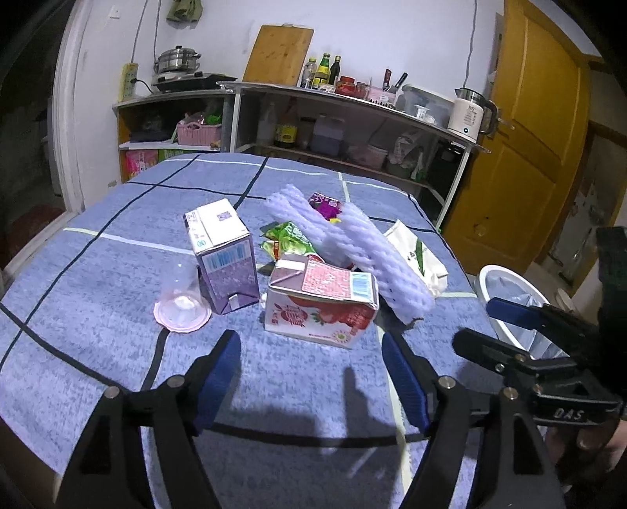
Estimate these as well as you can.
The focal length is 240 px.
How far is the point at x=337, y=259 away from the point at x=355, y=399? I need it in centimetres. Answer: 11.7
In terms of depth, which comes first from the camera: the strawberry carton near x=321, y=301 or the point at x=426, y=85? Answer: strawberry carton near x=321, y=301
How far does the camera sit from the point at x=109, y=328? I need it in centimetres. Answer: 13.6
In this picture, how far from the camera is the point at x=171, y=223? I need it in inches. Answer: 10.1
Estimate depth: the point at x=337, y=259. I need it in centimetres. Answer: 20.9
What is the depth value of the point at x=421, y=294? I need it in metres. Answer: 0.165
